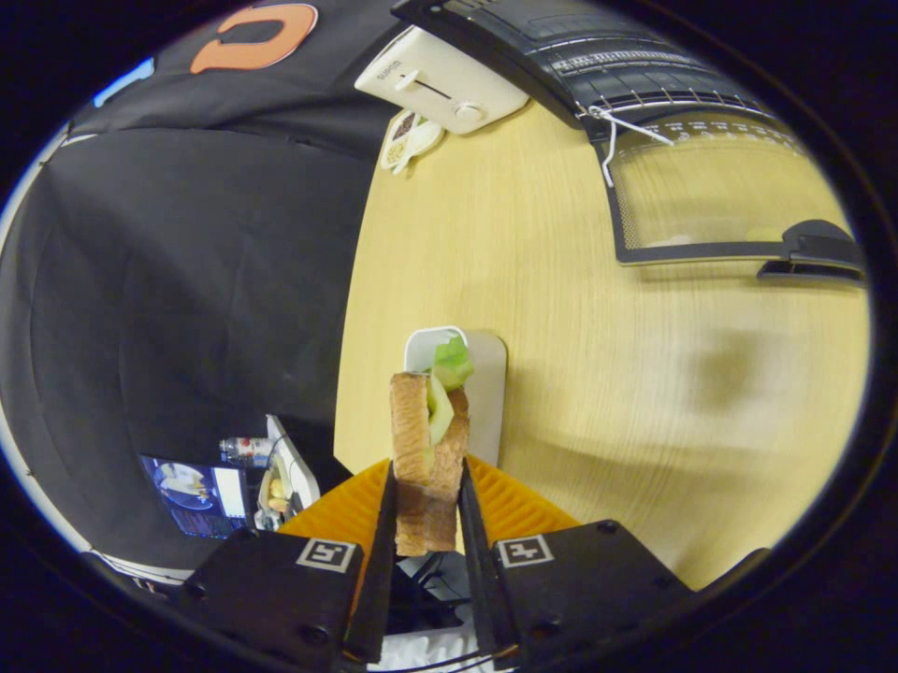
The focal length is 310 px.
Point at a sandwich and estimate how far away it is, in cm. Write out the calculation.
Pixel: (428, 400)
Endpoints: (393, 445), (467, 445)
Size in the image = 467 - 393 = 74 px
Real size ~ 3.1 cm
Distance = focal length * real size / size in the image = 310 * 3.1 / 74 = 13.0 cm
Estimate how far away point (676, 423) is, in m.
0.118
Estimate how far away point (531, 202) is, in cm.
20.0
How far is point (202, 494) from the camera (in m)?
0.543
